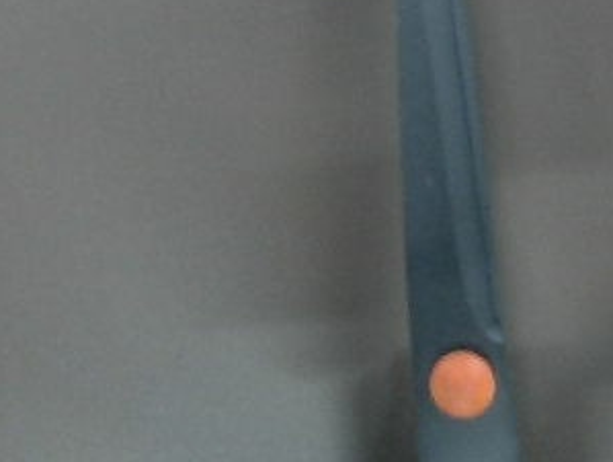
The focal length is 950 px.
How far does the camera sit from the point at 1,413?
0.563ft

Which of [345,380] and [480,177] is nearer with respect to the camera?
[480,177]

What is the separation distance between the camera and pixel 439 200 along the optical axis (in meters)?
0.143

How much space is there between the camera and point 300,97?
0.513ft

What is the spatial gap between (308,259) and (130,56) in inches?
1.74

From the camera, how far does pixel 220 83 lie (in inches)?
6.18

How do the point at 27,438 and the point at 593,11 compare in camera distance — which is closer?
the point at 593,11

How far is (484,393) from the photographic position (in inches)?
5.54

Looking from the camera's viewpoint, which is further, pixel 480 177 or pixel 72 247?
pixel 72 247

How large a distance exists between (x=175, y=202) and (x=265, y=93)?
24 millimetres

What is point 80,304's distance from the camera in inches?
6.55

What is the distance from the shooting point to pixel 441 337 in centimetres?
14.4

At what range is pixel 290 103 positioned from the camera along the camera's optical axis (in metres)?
0.157

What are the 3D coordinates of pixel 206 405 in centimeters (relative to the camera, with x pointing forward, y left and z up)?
(16.8, 1.7, -3.0)

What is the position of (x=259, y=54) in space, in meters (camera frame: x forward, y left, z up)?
(0.156, 0.008, 0.029)

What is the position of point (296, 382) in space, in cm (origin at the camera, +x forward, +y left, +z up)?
(16.6, 0.2, -2.6)

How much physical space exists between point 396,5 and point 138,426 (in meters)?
0.085

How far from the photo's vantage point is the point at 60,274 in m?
0.166

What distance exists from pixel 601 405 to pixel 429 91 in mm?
64

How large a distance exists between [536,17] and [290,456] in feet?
0.282
